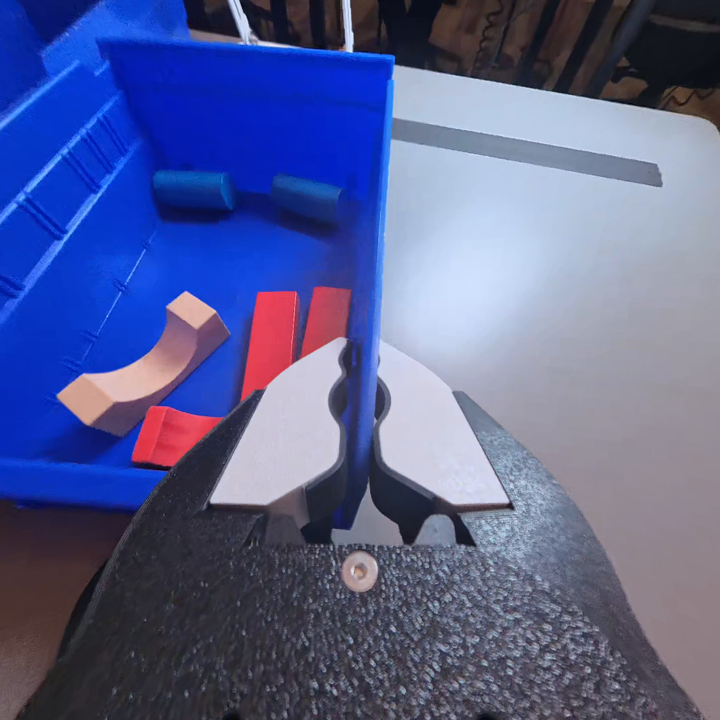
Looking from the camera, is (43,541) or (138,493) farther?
(43,541)

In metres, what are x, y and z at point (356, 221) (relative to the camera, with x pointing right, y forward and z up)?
(-0.004, 0.275, 0.127)

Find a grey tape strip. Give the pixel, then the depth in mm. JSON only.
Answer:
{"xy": [526, 152], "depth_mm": 356}

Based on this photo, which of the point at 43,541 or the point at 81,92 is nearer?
the point at 43,541

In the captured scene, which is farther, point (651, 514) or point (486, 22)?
point (486, 22)

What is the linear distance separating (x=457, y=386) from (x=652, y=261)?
0.242 metres

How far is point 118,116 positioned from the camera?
22.6 cm

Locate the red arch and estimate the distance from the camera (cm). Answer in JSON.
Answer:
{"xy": [171, 432], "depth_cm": 16.7}

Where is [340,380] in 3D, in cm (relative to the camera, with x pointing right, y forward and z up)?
(-0.6, 10.0, -0.7)

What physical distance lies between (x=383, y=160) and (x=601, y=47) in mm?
2008

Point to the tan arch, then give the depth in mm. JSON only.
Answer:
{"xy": [144, 374], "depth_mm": 185}

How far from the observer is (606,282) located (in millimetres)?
267

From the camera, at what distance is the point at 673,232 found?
303mm

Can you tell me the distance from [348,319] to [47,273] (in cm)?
18.3

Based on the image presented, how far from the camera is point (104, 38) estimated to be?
0.211m

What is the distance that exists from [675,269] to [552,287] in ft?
0.419

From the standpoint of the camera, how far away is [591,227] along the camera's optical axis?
0.299m

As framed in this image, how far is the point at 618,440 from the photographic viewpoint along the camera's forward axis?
201 millimetres

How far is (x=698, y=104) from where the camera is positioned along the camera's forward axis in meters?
1.633

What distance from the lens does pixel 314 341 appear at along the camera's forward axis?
203 mm
